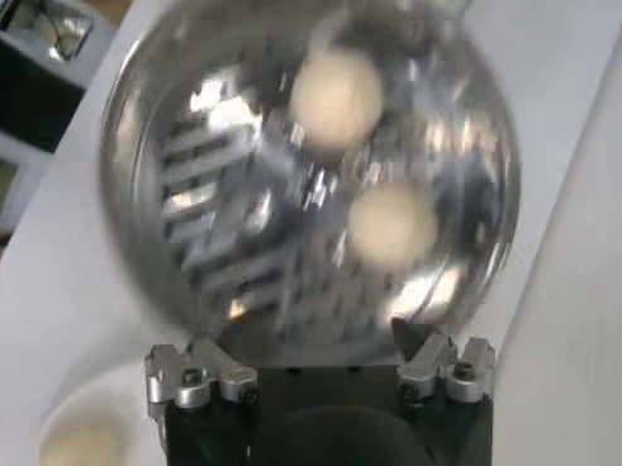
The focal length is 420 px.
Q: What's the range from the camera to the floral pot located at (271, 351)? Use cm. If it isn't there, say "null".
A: null
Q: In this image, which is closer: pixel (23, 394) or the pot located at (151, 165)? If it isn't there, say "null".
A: the pot located at (151, 165)
